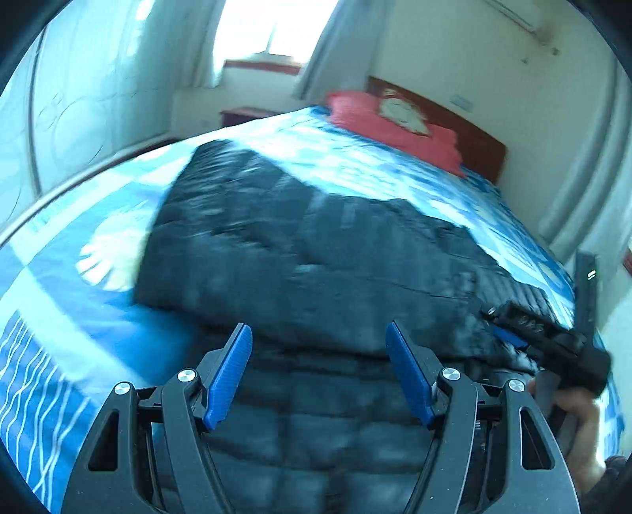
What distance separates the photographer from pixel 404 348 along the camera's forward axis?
0.292 feet

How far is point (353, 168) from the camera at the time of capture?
585 millimetres

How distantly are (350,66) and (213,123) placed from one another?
1.172m

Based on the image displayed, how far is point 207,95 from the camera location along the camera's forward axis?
147.5 centimetres

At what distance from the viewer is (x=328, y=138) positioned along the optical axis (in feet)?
2.672

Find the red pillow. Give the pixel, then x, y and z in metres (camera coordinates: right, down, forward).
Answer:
[387,132], at (0.365, -0.687, 1.094)

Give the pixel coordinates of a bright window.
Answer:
(268, 28)

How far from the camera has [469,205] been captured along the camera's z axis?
706 millimetres

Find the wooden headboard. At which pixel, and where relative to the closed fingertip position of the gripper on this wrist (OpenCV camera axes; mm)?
(486, 146), offset (1225, -890, 1156)

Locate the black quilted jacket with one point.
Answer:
(336, 257)

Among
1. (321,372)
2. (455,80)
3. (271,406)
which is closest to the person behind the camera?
(271,406)

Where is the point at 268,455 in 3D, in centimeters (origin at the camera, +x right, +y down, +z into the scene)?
(-2.8, 10.9, 10.4)

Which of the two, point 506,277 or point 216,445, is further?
point 506,277

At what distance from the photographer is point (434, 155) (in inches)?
43.70

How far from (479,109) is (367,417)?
1.971 metres

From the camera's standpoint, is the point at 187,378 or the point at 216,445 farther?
the point at 216,445

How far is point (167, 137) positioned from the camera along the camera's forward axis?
1679mm

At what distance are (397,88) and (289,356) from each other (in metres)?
1.732

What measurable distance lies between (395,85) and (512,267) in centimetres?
144.0

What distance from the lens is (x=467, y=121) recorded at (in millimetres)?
1248

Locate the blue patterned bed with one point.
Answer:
[59, 316]

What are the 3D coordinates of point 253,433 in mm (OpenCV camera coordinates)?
(-37, 98, 112)
